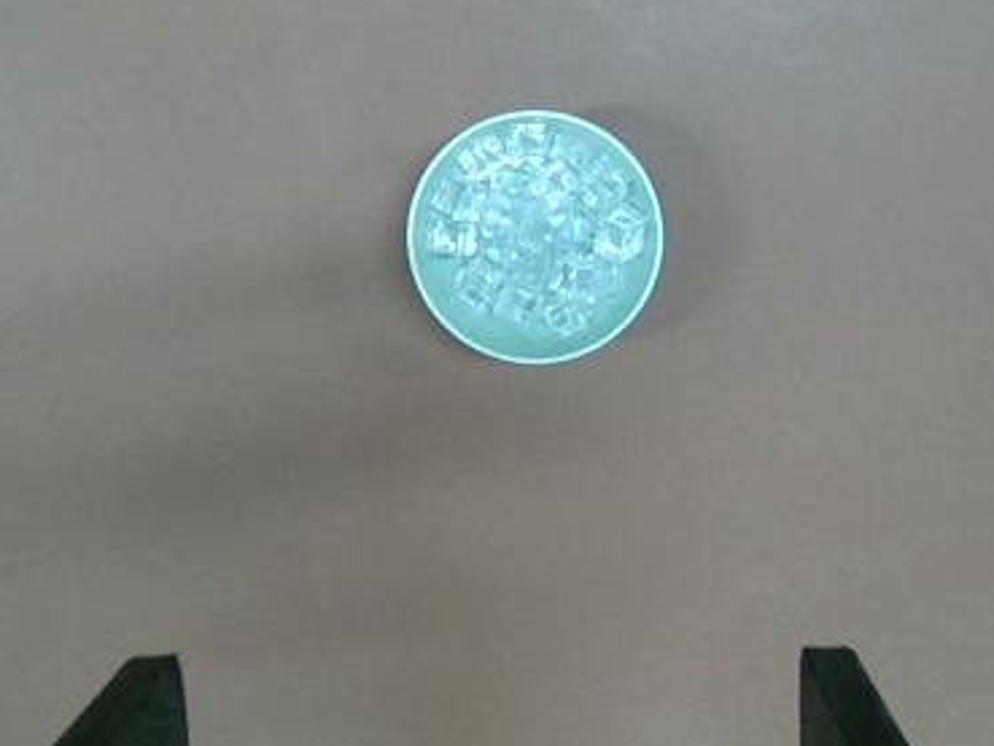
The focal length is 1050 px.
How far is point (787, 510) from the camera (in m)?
0.627
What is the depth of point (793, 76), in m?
0.579
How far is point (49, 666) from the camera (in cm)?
65.2
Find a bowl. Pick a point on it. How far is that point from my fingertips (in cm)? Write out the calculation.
Where the fingertips would meet: at (495, 669), depth ≈ 16.4 cm
Bowl: at (437, 284), depth ≈ 56.3 cm
Forward = object depth − fingertip depth = 56.3 − 16.4 = 39.9 cm
Right of the fingertips ≈ -5.7 cm
Down from the fingertips ≈ -6.3 cm
Total distance = √(forward² + right² + down²) = √(39.9² + (-5.7)² + (-6.3)²) = 40.8 cm
